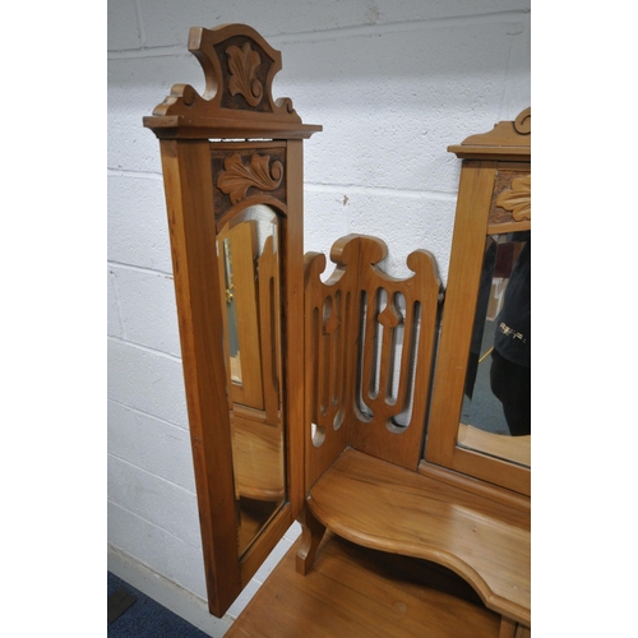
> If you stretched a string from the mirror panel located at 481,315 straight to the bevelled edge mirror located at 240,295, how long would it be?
About 40.6 cm
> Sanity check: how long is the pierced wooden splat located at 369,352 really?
About 37.0 cm
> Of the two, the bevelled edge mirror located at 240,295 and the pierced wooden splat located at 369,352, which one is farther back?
The pierced wooden splat
